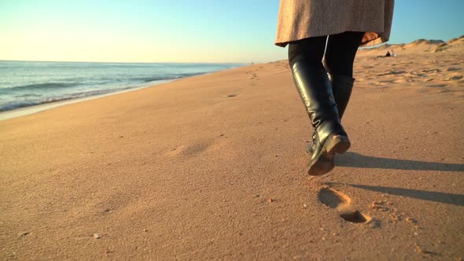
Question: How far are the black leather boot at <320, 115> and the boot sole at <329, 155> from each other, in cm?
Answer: ~14.5 cm

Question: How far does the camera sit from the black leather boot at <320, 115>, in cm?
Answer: ~121.7 cm

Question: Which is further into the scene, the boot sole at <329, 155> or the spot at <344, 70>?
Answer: The spot at <344, 70>

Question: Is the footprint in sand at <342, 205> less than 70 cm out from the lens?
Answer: No

